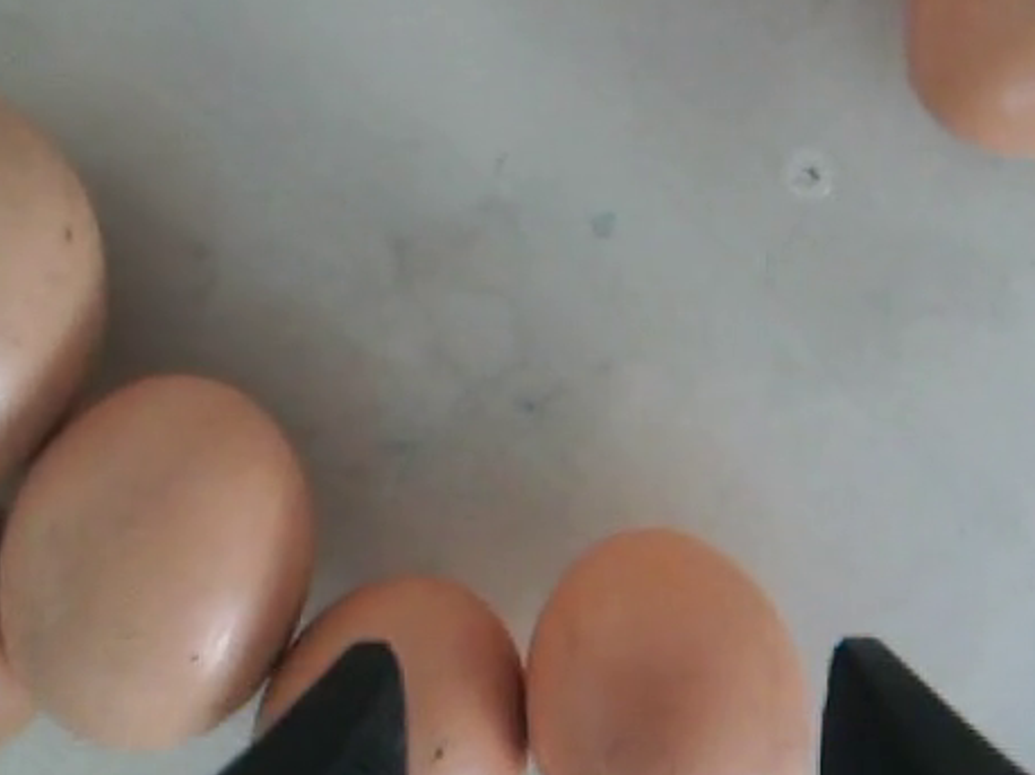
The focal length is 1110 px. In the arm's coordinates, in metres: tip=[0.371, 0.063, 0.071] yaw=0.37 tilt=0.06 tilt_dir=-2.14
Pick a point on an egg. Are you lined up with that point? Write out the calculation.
Egg: at (157, 561)
Where the gripper would land: (636, 443)
Offset right in the picture: about -0.064 m
Offset up in the picture: about -0.002 m
Picture right, in the arm's axes = (cos(yaw), sin(yaw)) = (cos(0.37), sin(0.37)) = (0.932, 0.362)
Picture up, in the arm's axes = (-sin(yaw), cos(yaw)) = (-0.362, 0.932)
Move = offset right * picture right + offset up * picture up = -0.064 * (0.932, 0.362) + (-0.002) * (-0.362, 0.932) = (-0.059, -0.025) m
Target = tip + move = (0.371, 0.063) + (-0.059, -0.025) = (0.312, 0.038) m
Length of the move = sqrt((-0.059)^2 + (-0.025)^2) = 0.064 m
Lined up (within 0.02 m)? 0.064 >= 0.02, so no
